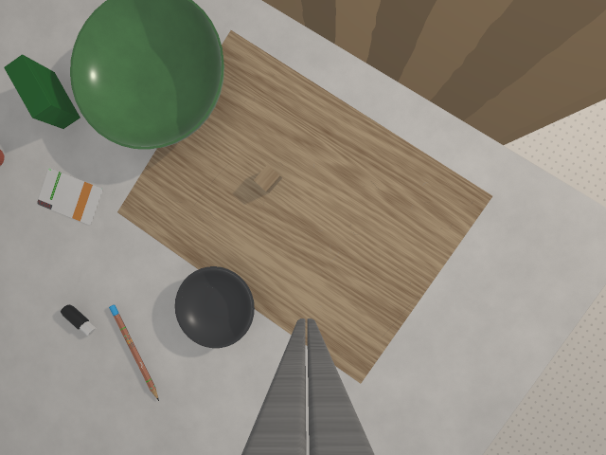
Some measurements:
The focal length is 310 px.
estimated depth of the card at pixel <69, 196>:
427 mm
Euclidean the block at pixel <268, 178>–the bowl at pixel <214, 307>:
184 mm
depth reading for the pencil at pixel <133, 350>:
415 mm
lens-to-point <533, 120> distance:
802 mm
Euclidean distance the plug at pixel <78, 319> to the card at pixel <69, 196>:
169 mm
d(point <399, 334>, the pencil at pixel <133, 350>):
353 mm
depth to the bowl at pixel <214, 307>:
407 mm
